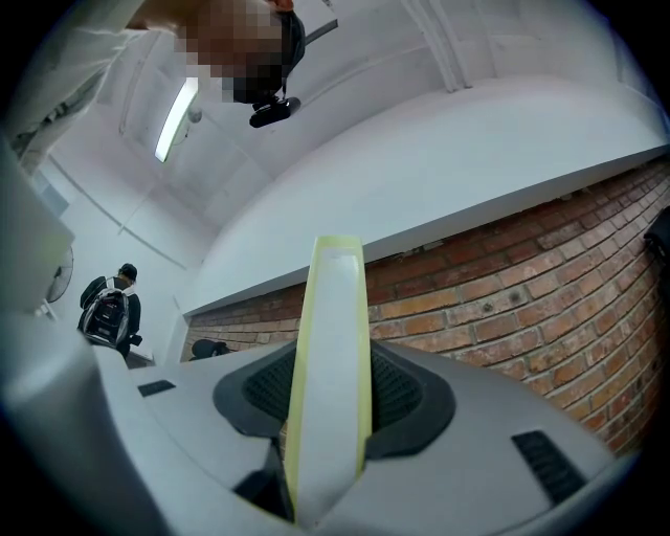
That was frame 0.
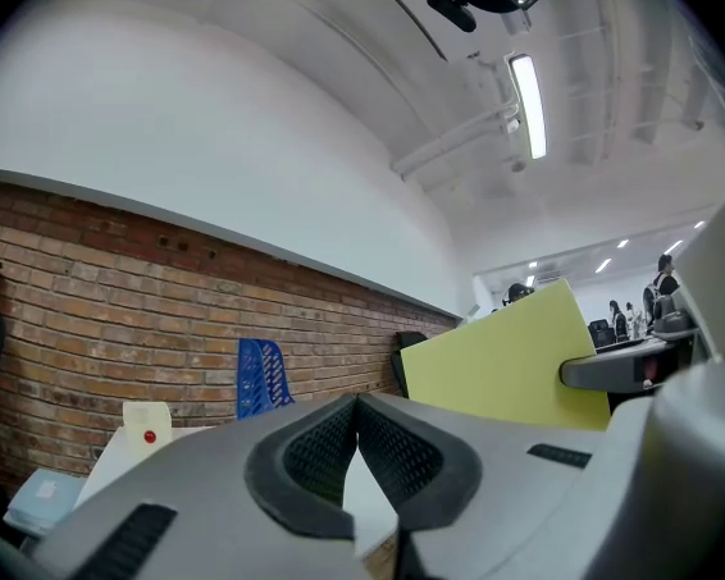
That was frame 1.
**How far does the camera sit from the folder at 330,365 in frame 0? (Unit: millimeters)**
93

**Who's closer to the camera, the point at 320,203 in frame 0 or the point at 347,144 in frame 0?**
point at 320,203 in frame 0

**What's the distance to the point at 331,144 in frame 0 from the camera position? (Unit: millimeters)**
1322

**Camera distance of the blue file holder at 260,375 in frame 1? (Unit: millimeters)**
452

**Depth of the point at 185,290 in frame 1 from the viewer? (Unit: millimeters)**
538

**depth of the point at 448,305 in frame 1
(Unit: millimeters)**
2238

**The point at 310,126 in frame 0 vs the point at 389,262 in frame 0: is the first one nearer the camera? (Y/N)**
N

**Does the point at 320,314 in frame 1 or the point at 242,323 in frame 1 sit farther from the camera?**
point at 320,314 in frame 1

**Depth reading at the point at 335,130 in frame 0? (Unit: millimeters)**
1397

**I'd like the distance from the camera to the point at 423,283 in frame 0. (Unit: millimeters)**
442

